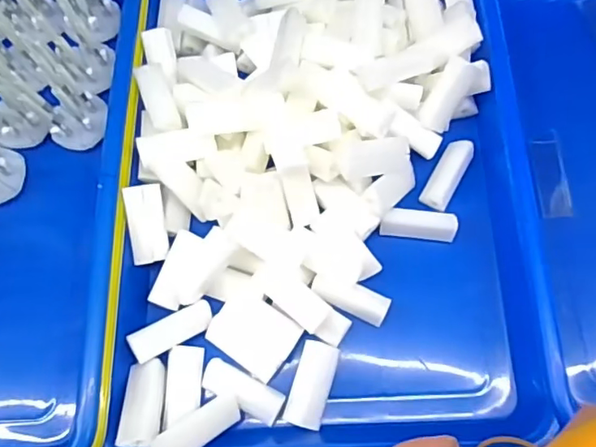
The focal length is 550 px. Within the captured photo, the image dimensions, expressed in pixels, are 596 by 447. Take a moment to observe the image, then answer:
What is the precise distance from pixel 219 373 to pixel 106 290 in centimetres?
7.6

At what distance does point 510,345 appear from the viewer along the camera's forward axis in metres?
0.311

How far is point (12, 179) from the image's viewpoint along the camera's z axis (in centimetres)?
35.2

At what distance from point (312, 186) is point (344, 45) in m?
0.094

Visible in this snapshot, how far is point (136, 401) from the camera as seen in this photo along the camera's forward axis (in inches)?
11.49

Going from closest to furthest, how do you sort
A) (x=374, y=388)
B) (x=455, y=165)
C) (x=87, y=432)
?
(x=87, y=432), (x=374, y=388), (x=455, y=165)

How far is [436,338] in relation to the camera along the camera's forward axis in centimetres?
32.3

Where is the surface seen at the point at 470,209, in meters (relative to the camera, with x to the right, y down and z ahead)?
(0.110, -0.009, 0.345)

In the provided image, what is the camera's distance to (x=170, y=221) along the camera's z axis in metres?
0.337

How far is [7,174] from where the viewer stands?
350mm

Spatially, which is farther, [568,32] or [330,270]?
[568,32]

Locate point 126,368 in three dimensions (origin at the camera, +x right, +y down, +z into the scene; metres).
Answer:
(-0.092, 0.079, 0.304)

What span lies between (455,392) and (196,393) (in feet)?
0.474

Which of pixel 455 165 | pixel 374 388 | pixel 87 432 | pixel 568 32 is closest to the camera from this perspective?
pixel 87 432

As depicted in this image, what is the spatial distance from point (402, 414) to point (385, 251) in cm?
9.5

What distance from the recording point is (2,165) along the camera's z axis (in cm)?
33.9

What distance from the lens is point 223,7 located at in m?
0.365

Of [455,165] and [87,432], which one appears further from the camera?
[455,165]

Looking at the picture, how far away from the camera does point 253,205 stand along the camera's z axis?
31.0 centimetres

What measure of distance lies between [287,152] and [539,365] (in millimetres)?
180

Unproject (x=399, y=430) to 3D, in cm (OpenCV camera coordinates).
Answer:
(5.6, 11.4, 30.1)

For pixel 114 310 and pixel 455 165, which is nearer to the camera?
pixel 114 310

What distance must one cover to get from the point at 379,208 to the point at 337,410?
0.116 m
